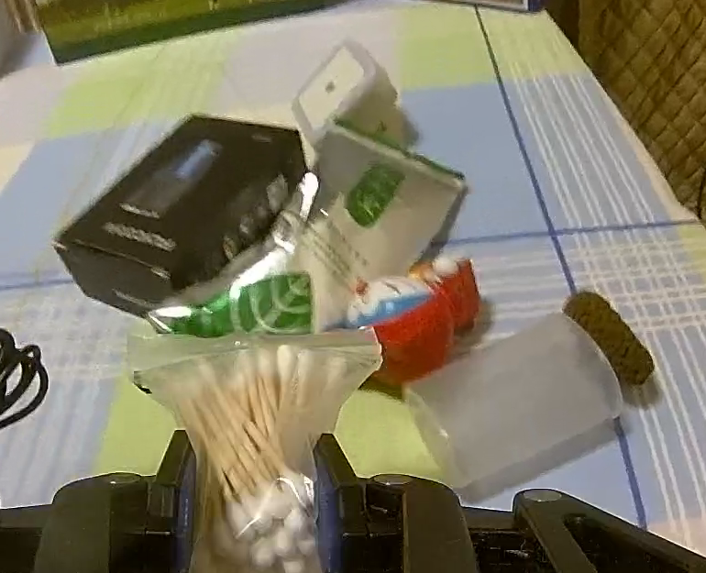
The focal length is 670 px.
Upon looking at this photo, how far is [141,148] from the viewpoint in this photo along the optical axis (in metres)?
0.473

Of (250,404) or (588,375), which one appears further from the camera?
(588,375)

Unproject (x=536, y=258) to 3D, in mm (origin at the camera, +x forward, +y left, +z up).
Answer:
(350, -96, 14)

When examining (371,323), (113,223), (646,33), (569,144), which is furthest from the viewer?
(646,33)

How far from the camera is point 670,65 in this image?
0.688 m

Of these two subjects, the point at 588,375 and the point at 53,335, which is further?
the point at 53,335

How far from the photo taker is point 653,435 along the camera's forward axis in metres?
0.264

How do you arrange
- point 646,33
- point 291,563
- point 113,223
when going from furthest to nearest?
point 646,33
point 113,223
point 291,563

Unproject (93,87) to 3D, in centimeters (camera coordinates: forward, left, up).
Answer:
(56.3, 22.7, 17.9)

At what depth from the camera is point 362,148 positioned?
379 mm

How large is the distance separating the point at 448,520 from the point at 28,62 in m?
0.710

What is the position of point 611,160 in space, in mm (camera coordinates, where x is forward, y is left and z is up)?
(406, -164, 77)

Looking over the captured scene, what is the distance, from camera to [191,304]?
296 millimetres

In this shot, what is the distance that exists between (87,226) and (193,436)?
233 mm

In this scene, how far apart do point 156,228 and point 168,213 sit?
0.48 inches

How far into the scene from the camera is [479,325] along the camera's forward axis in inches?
12.60

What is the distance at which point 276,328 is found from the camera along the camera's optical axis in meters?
0.291

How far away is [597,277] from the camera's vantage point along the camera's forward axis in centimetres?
33.5

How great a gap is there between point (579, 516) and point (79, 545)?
6.4 centimetres

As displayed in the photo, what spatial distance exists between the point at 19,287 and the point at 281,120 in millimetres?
217

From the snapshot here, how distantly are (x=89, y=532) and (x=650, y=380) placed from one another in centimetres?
26.7

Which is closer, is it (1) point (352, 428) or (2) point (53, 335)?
(1) point (352, 428)

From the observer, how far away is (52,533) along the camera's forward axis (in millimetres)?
74
